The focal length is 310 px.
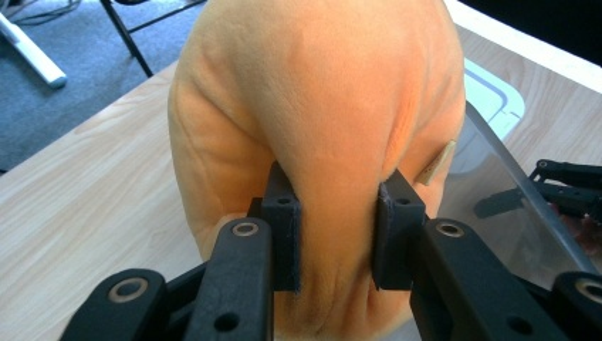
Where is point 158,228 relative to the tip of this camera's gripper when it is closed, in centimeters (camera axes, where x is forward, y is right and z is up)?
(20.1, -15.6, -5.1)

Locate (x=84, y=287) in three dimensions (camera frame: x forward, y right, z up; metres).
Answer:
(0.289, -0.205, -0.110)

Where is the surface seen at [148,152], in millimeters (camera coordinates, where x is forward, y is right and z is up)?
(358, -178, 21)

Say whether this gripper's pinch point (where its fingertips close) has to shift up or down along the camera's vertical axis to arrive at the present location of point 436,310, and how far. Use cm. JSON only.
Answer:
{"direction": "down", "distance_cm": 2.4}

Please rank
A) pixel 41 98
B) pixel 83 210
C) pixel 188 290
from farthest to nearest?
pixel 41 98, pixel 83 210, pixel 188 290

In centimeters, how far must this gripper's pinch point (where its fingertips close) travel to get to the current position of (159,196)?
27.2

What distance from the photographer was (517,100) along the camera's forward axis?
0.36m

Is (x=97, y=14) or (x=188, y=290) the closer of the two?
(x=188, y=290)

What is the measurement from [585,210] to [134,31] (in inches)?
62.76

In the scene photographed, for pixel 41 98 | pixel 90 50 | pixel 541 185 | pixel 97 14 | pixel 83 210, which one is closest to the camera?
pixel 541 185

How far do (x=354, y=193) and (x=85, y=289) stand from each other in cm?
31.7

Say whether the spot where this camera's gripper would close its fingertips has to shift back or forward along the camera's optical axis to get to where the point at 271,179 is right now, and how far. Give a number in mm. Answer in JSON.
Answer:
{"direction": "back", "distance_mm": 23}

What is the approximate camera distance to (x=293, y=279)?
0.09 metres

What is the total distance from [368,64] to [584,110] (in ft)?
1.46

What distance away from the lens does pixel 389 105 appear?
0.262ft

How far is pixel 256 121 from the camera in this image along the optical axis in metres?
0.09

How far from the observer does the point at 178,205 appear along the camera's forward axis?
327mm

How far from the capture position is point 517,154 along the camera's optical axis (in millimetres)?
346

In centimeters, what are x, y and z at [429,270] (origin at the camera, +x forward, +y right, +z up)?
(6.9, 2.9, -2.2)

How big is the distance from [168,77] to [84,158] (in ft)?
0.47

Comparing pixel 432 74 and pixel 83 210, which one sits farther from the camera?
pixel 83 210

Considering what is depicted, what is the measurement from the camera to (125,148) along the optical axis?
361 millimetres

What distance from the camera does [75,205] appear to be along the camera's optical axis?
32.8 cm

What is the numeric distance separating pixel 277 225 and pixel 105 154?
1.175ft

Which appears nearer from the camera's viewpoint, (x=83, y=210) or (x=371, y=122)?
(x=371, y=122)

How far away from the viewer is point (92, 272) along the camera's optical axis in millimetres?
296
